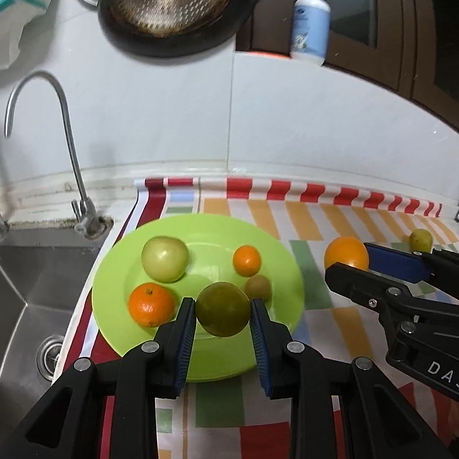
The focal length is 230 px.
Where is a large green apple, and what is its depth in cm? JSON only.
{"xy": [165, 255], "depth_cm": 21.8}
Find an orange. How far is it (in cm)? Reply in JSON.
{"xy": [151, 306], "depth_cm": 18.2}
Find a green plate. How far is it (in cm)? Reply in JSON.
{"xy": [211, 237], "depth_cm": 29.4}
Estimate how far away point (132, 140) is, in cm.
33.4
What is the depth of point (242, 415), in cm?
14.4
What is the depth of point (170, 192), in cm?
38.1
